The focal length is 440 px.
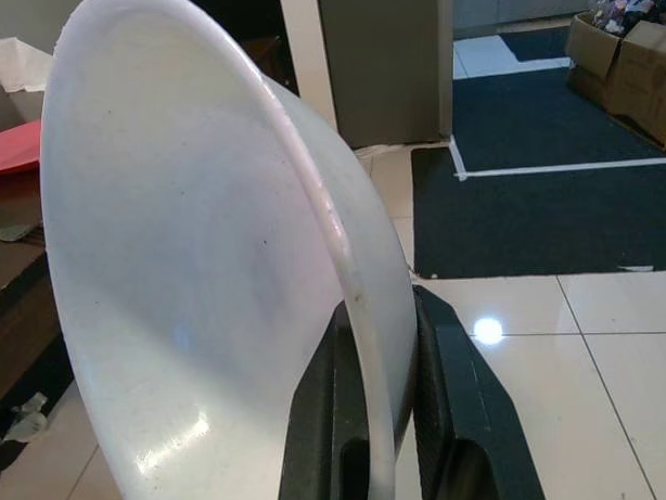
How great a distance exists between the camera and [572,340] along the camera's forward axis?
965 mm

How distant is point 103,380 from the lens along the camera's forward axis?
0.153 m

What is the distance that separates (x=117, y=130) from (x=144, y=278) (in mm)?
55

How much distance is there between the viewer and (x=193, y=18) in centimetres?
6.6

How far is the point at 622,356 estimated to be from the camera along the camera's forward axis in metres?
0.916

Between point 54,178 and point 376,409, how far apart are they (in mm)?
124

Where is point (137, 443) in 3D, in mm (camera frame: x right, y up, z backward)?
(-66, -65, -148)

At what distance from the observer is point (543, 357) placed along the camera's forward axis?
0.944m

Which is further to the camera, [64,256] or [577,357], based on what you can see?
[577,357]

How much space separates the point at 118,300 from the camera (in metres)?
0.159

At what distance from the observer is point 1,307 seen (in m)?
0.311

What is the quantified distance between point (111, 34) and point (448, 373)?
3.82 inches

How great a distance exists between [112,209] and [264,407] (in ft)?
0.278

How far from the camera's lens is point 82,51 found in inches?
3.97

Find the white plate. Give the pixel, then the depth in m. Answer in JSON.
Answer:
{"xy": [206, 271], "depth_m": 0.160}

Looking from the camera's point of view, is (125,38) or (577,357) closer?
(125,38)

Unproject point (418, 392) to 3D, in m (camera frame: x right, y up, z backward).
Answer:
(0.015, -0.026, -0.080)

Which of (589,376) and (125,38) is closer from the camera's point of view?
(125,38)
